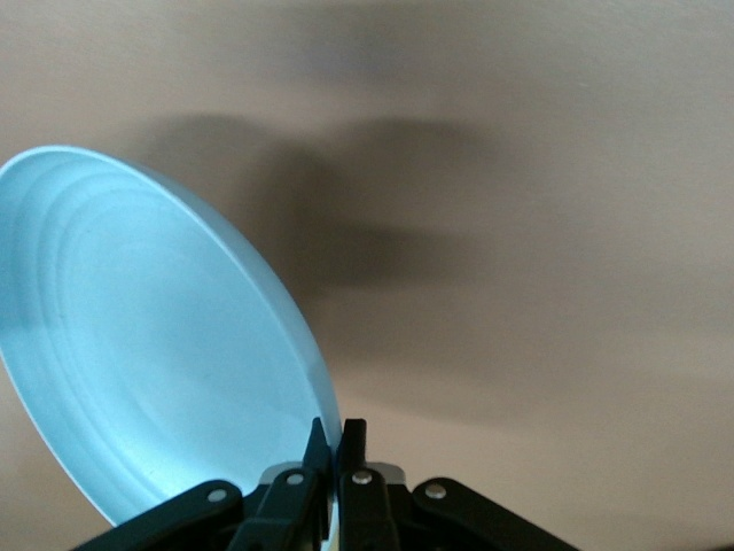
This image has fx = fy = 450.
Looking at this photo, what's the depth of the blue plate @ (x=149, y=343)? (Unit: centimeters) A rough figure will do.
19
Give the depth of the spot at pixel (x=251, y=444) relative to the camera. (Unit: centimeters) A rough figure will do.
18
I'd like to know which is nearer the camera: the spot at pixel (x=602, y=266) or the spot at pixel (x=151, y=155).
spot at pixel (x=602, y=266)
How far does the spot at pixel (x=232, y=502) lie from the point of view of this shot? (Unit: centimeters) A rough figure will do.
11
